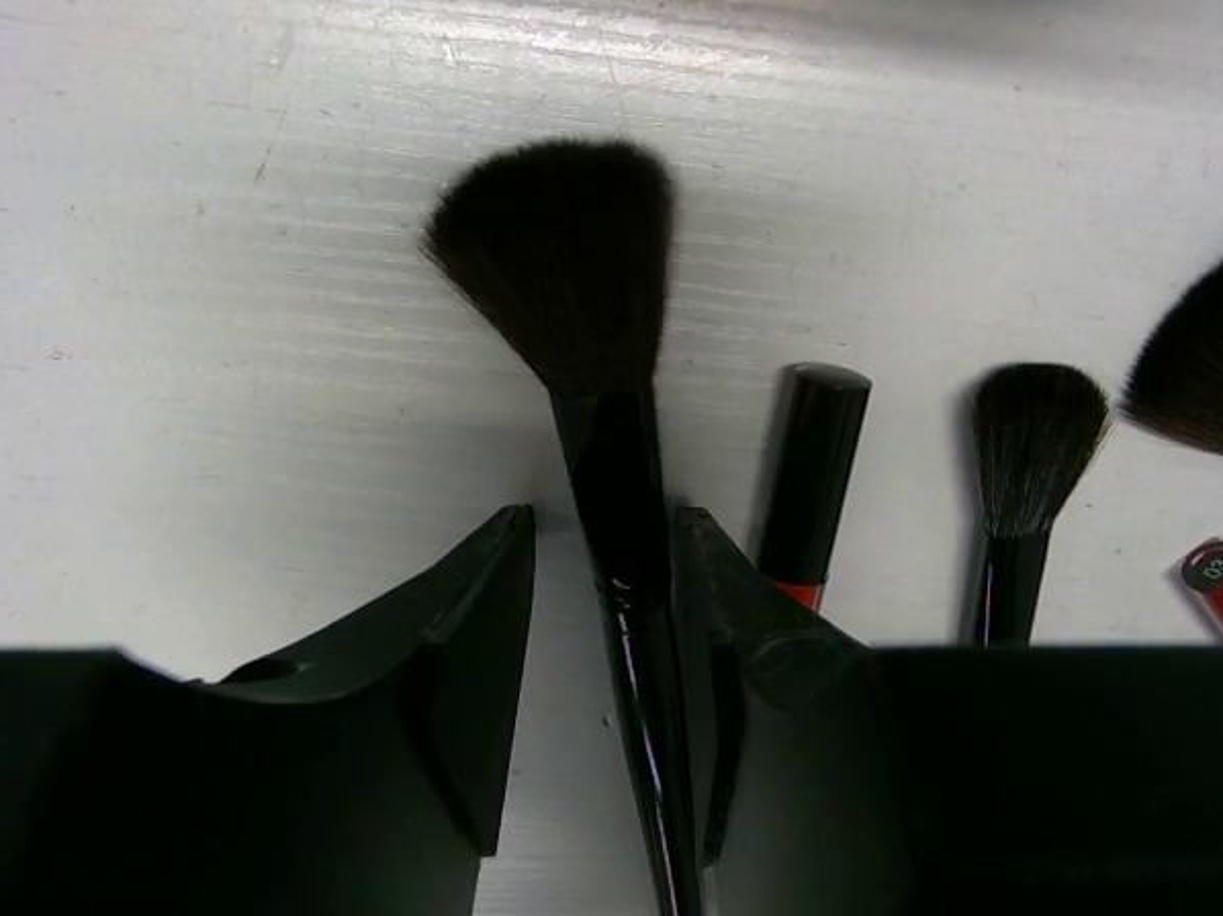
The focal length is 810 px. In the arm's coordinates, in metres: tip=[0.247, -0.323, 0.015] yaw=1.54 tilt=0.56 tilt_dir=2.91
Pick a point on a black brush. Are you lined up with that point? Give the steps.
Black brush: pixel (1039, 414)
Going straight down, the gripper lands at: (601, 523)
Error right in the image ≈ 0.077 m
Error up in the image ≈ 0.021 m
Image right, in the arm's axes = (cos(yaw), sin(yaw)) = (cos(1.54), sin(1.54)) = (0.031, 1.000)
Image up, in the arm's axes = (-sin(yaw), cos(yaw)) = (-1.000, 0.031)
Move = error right · image right + error up · image up = 0.077 · (0.031, 1.000) + 0.021 · (-1.000, 0.031) = (-0.019, 0.078) m
New position = tip + move = (0.247, -0.323) + (-0.019, 0.078) = (0.228, -0.245) m
Length of the move = √((-0.019)² + 0.078²) = 0.080 m
Lined up (within 0.02 m)? 0.080 ≥ 0.02, so no
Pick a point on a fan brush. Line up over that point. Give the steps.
Fan brush: pixel (1215, 373)
Going straight down, the gripper lands at: (601, 523)
Error right in the image ≈ 0.111 m
Error up in the image ≈ 0.028 m
Image right, in the arm's axes = (cos(yaw), sin(yaw)) = (cos(1.54), sin(1.54)) = (0.031, 1.000)
Image up, in the arm's axes = (-sin(yaw), cos(yaw)) = (-1.000, 0.031)
Move = error right · image right + error up · image up = 0.111 · (0.031, 1.000) + 0.028 · (-1.000, 0.031) = (-0.025, 0.112) m
New position = tip + move = (0.247, -0.323) + (-0.025, 0.112) = (0.222, -0.211) m
Length of the move = √((-0.025)² + 0.112²) = 0.115 m
Lined up already (within 0.02 m)? 0.115 ≥ 0.02, so no
